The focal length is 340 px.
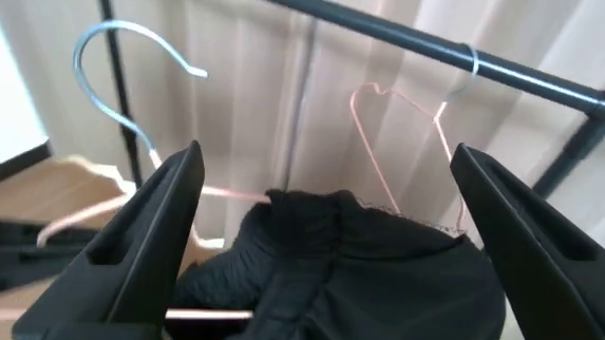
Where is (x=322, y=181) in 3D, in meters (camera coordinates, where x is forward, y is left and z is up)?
(0.877, -0.051, -0.029)

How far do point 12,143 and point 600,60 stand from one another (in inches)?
70.79

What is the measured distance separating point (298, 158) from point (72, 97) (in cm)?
93.9

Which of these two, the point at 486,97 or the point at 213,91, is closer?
the point at 486,97

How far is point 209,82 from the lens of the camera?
88.2cm

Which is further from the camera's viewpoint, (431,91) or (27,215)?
(27,215)

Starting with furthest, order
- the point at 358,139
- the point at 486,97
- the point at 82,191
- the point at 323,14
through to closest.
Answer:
the point at 82,191
the point at 358,139
the point at 486,97
the point at 323,14

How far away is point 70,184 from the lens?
1.50 meters

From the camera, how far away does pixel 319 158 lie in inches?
33.07

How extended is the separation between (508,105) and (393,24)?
31.0cm

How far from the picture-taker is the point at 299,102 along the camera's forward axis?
2.537 feet

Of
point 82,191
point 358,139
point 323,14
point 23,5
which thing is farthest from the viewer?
point 82,191

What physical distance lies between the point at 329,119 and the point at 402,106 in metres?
0.17

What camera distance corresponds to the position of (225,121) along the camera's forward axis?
3.047 feet

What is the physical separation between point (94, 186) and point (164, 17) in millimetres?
1015

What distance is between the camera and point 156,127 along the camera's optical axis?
3.591 ft

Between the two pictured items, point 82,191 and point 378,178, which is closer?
point 378,178

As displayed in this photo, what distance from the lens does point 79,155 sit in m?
1.48

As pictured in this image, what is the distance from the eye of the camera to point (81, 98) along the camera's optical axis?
121.8cm

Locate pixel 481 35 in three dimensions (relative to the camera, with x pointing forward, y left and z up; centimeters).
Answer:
(53.0, -28.1, 21.1)

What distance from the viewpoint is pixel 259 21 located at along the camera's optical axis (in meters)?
0.71

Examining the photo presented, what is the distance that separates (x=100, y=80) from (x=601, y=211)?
4.396 feet

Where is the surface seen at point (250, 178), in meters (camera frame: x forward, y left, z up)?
(1.012, 0.153, -0.027)
